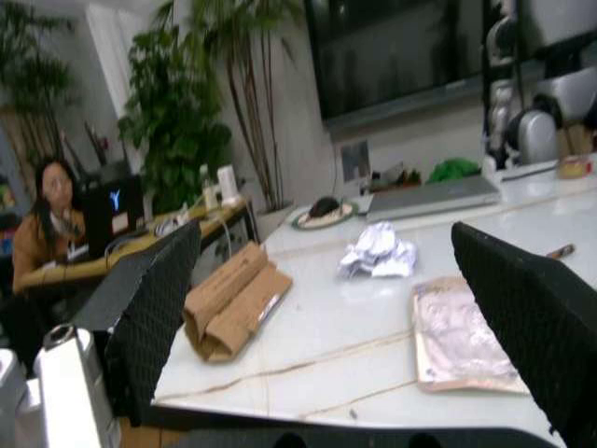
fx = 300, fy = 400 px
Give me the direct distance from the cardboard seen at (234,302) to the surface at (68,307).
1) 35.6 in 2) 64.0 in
2

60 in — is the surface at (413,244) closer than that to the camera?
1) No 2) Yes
2

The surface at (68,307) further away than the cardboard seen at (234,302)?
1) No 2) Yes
2

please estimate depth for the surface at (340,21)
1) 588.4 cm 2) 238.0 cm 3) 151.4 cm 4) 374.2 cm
2

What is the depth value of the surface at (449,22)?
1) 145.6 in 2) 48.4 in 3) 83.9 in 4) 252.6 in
3

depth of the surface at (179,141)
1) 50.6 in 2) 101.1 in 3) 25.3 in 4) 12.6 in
2

